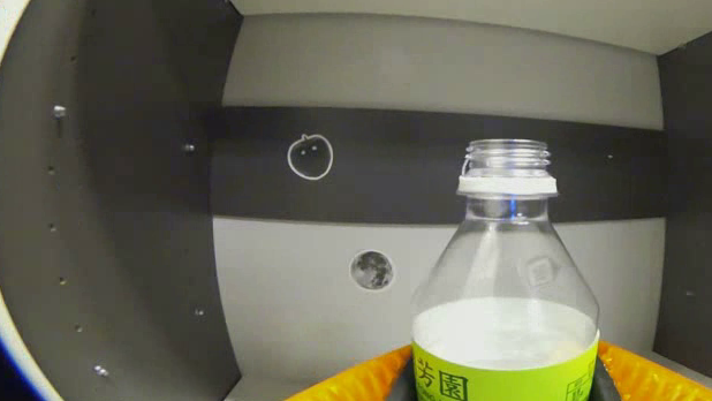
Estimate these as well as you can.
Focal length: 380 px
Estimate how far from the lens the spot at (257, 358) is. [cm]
Roughly 37 cm.
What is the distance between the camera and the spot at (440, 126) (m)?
It's about 0.33 m away.
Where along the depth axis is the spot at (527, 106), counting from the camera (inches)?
It's about 13 in away.
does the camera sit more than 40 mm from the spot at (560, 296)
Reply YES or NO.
YES
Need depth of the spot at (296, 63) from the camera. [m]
It's about 0.35 m away.
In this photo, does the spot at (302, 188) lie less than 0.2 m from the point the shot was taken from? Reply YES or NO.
NO
